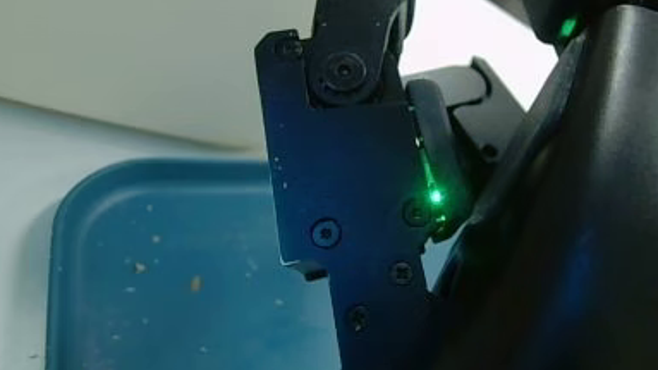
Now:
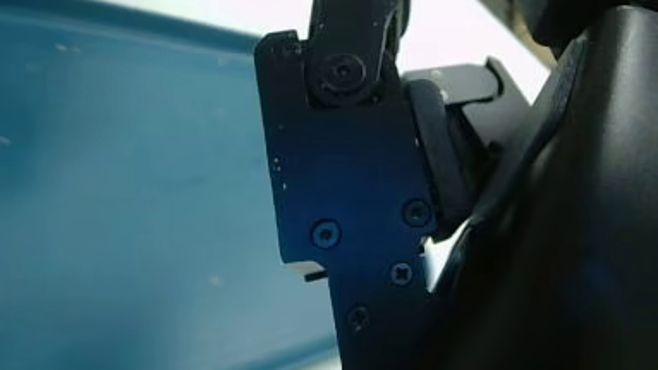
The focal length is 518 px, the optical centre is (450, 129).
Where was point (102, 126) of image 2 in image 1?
hidden
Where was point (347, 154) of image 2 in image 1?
on the gripper
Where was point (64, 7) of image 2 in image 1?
hidden
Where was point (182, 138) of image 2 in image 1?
hidden
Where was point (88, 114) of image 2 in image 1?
hidden
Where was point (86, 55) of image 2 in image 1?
hidden
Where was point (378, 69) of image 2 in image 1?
on the gripper
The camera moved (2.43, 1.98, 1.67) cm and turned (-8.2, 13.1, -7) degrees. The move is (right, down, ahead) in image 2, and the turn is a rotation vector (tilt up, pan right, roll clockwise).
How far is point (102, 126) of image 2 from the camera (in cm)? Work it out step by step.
Same point in image 1: hidden, so can't triangulate
Depth ≈ 19.7 cm
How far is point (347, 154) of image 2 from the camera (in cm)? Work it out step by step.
Same point in image 1: it moves with the camera, so can't triangulate
Depth ≈ 7.4 cm
